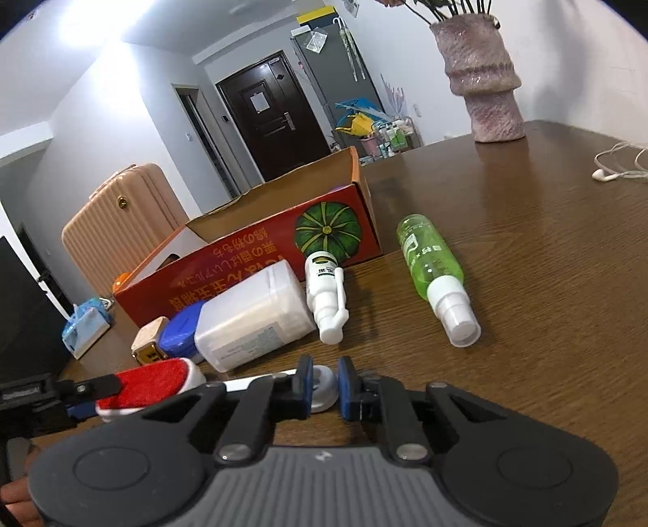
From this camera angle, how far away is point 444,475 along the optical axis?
5.0 centimetres

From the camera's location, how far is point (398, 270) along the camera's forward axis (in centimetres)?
24.0

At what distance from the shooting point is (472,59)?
0.336 metres

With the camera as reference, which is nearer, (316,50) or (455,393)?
(455,393)

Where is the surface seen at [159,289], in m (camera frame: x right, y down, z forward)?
(-0.186, -0.002, 0.304)

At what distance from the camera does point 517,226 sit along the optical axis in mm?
219

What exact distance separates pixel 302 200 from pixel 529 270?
1.191 ft

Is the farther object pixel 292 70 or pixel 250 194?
pixel 292 70

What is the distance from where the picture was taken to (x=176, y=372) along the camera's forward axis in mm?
197

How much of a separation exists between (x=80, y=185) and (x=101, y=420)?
11.805 ft

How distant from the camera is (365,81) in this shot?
2405 millimetres

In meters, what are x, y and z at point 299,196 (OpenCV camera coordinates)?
(-0.041, -0.149, 0.462)

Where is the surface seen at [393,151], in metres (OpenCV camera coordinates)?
(0.460, -0.931, 1.818)

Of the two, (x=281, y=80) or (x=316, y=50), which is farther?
(x=281, y=80)

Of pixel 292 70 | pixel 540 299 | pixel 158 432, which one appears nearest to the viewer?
pixel 158 432

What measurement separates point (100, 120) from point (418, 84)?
2980 millimetres

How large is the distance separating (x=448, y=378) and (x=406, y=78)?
188.7 centimetres

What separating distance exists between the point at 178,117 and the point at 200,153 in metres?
0.535

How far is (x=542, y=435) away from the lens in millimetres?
56

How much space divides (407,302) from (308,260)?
9.1 cm

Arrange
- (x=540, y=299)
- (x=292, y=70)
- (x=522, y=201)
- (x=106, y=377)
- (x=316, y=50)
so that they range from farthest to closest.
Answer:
(x=292, y=70) → (x=316, y=50) → (x=522, y=201) → (x=106, y=377) → (x=540, y=299)

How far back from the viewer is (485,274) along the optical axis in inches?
7.56

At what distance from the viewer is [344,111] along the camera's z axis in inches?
99.57
